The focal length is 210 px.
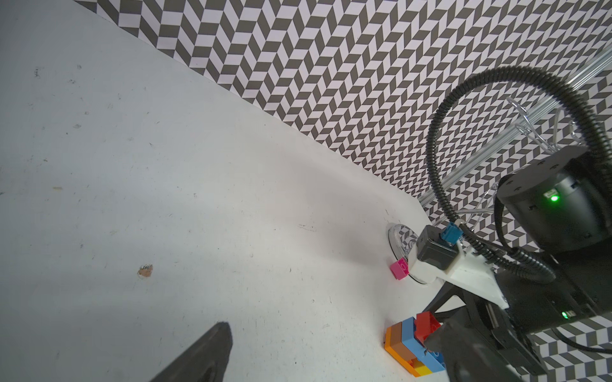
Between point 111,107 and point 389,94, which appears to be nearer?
point 111,107

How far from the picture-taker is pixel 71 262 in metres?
0.161

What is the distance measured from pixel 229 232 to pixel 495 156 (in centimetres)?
90.4

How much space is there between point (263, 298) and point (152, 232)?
126 mm

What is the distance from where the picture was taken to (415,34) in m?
0.465

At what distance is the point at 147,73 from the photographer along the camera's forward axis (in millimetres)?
326

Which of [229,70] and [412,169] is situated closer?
[229,70]

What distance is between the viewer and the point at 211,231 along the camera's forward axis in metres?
0.245

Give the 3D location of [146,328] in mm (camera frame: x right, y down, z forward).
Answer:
(-140, 90, 166)

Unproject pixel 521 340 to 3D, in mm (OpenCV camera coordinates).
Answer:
(184, 118, 200)

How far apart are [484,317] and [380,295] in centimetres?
17.2

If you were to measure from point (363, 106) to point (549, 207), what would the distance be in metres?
0.455

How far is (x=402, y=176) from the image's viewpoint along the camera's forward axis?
0.780 metres

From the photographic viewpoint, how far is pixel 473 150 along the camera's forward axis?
30.52 inches

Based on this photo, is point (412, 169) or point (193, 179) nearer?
point (193, 179)

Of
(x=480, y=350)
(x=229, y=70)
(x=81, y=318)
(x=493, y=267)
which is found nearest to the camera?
(x=480, y=350)

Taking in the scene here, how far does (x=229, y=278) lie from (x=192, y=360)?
0.170 m

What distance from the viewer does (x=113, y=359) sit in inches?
5.80

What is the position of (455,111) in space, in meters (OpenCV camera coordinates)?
(0.387, -0.262, 0.635)

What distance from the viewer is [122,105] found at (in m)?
0.266

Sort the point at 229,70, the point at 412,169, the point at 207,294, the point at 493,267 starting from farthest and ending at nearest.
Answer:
1. the point at 412,169
2. the point at 229,70
3. the point at 493,267
4. the point at 207,294

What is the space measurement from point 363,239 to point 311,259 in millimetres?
160

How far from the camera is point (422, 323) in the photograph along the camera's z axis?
283mm
